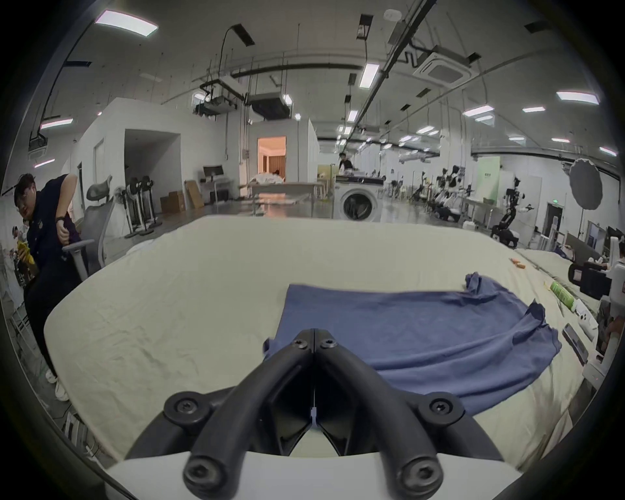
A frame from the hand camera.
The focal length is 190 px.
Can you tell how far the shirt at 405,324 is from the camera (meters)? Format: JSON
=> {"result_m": 0.305}
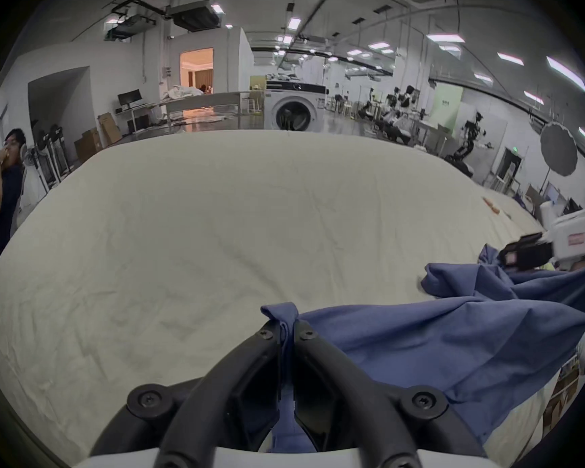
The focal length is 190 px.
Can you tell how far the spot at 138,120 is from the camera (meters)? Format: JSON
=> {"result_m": 3.536}
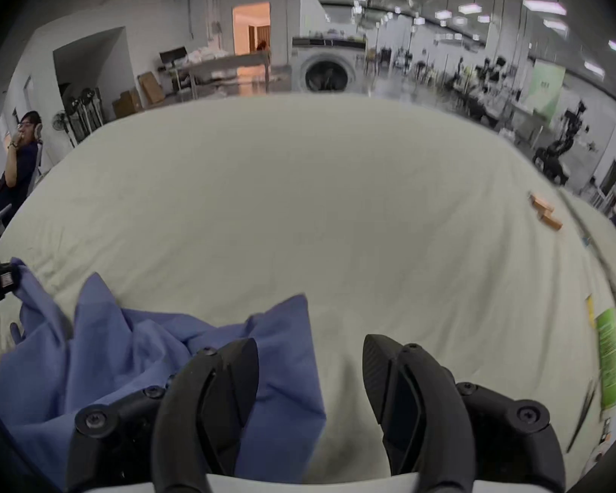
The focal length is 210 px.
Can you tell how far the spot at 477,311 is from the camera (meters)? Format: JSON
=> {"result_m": 0.163}
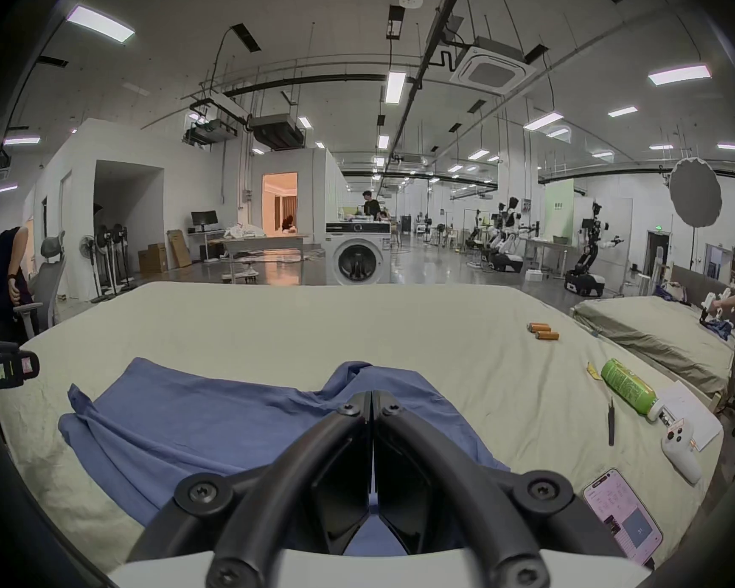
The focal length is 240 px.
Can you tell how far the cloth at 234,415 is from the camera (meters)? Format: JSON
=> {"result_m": 0.310}
